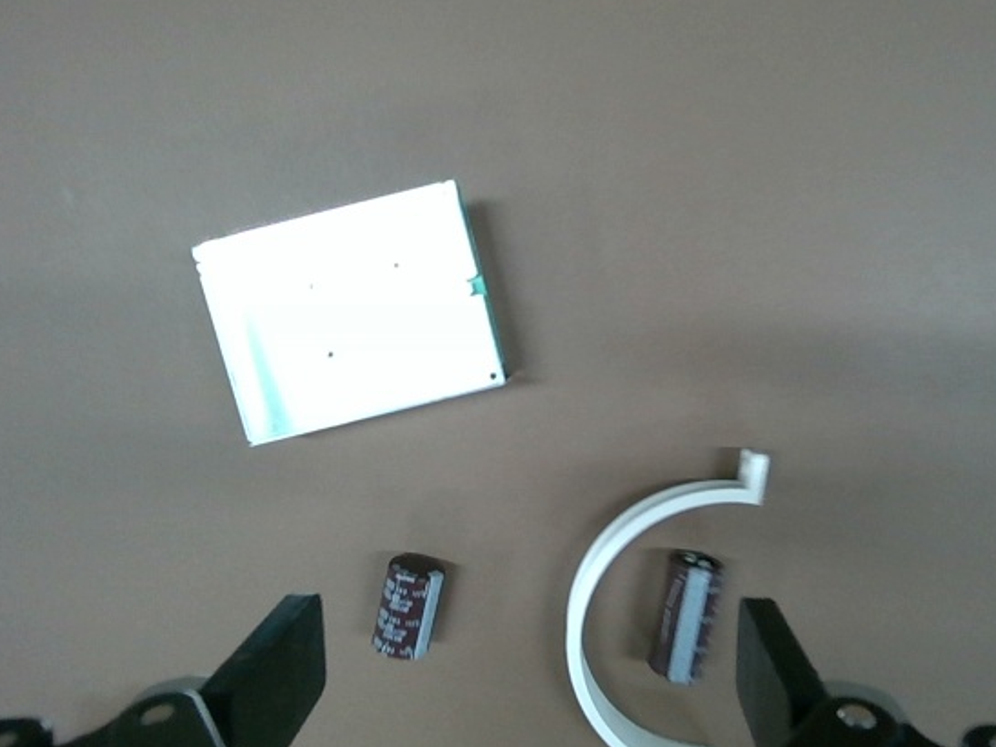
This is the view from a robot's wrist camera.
(1) What is the longest measurement of the capacitor located at [408, 604]?
Solution: 5 centimeters
(2) The capacitor located at [408, 604]: how wide?
a) 13 centimeters b) 3 centimeters c) 6 centimeters
Solution: b
